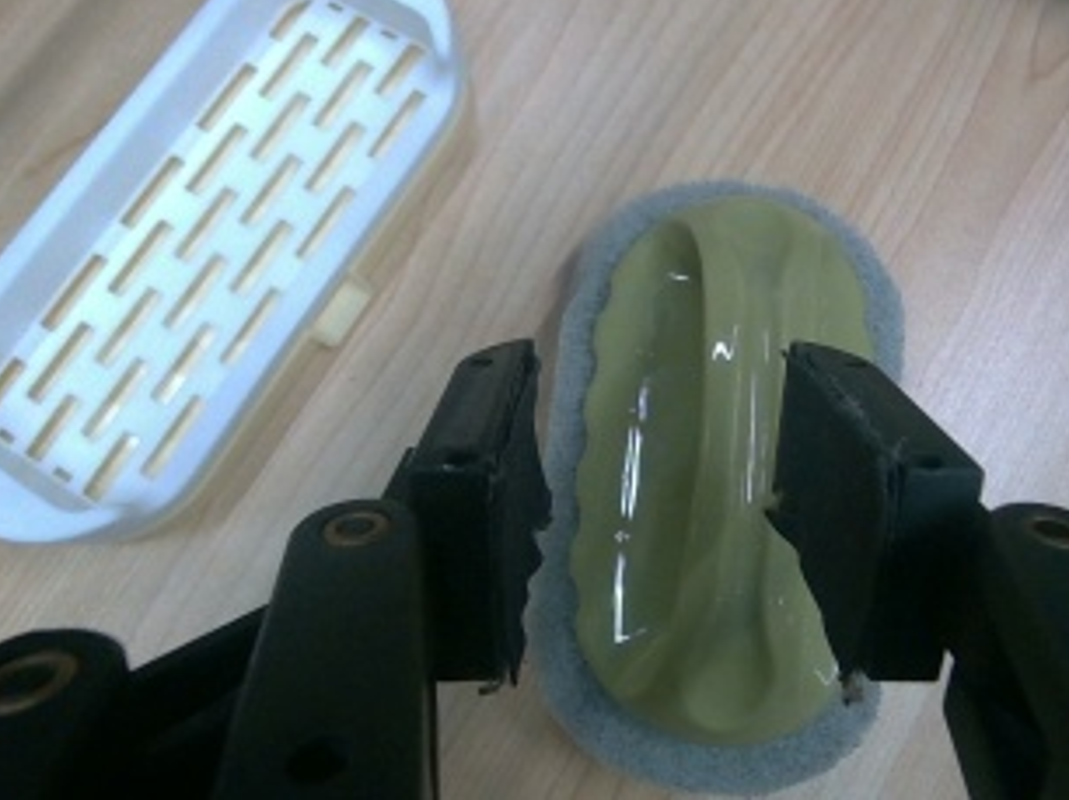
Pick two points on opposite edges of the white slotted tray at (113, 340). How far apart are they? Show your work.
True span ≈ 6.9 cm
Edge pixels: (84, 157), (297, 332)
Apparent span = √((297 − 84)² + (332 − 157)²) = 276 px
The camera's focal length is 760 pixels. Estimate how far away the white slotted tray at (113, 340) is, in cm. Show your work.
Depth = focal length × true span ÷ apparent span = 760 × 6.9 ÷ 276 = 19.0 cm
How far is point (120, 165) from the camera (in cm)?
18.7
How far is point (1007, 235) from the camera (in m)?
0.20
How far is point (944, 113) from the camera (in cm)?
20.1
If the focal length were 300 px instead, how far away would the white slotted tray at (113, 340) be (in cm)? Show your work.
Depth = focal length × true span ÷ apparent span = 300 × 6.9 ÷ 276 = 7.5 cm
